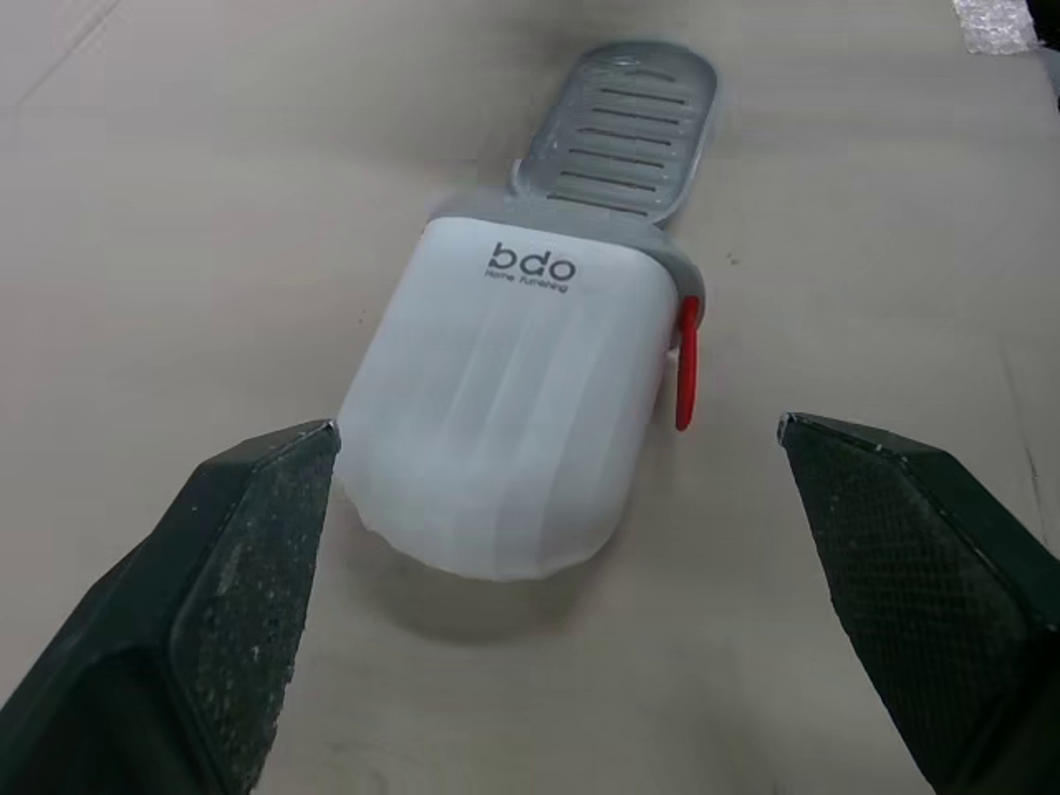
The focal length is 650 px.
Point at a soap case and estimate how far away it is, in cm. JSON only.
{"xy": [505, 416], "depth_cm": 12.1}
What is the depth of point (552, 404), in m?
0.12
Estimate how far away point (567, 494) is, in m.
0.12
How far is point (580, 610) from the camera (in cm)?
13.3
